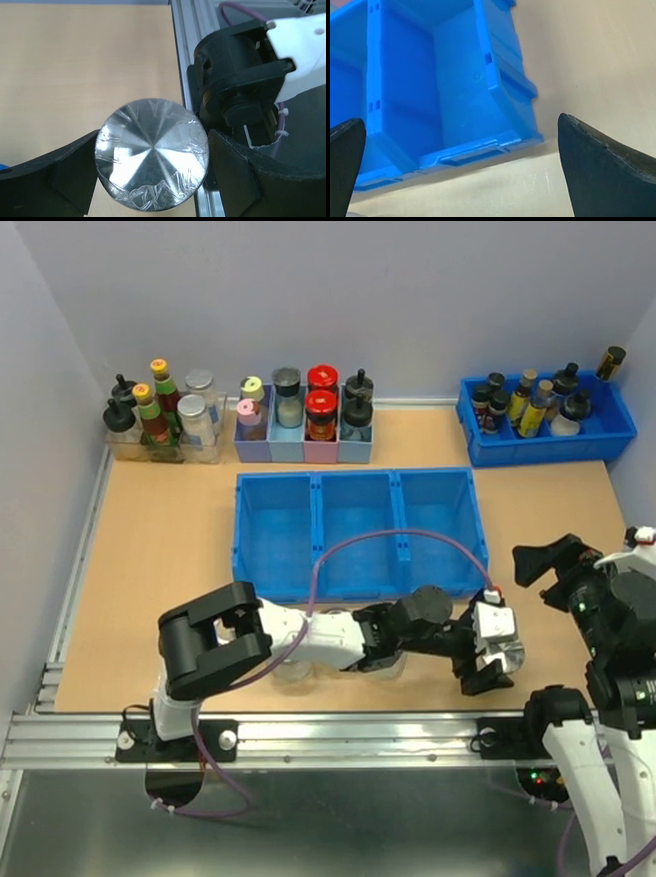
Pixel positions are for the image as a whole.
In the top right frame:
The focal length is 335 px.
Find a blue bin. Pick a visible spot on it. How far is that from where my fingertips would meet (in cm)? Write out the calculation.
Where the fingertips would meet: at (460, 124), depth ≈ 14.9 cm
Blue bin: at (446, 70), depth ≈ 46.9 cm
Forward = object depth − fingertip depth = 46.9 − 14.9 = 32.0 cm
Right of the fingertips ≈ -3.1 cm
Down from the fingertips ≈ -3.4 cm
Straight-line distance = √(forward² + right² + down²) = √(32.0² + (-3.1)² + (-3.4)²) = 32.3 cm
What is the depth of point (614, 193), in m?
0.085
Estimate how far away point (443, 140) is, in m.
0.434
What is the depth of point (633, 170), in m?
0.081
